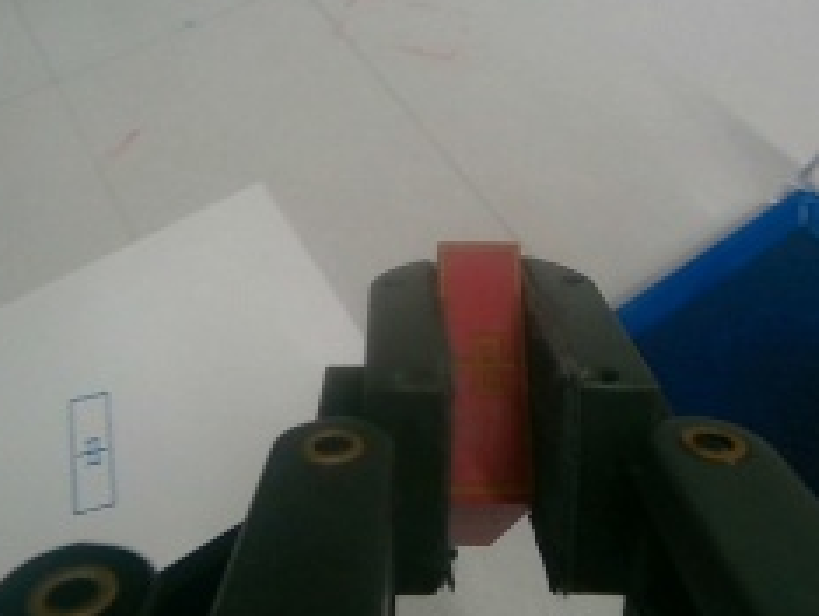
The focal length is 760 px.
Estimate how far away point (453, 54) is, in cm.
25.4
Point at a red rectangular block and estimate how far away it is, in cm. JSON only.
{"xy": [477, 267], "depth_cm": 10.5}
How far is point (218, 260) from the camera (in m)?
0.214
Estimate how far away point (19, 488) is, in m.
0.181
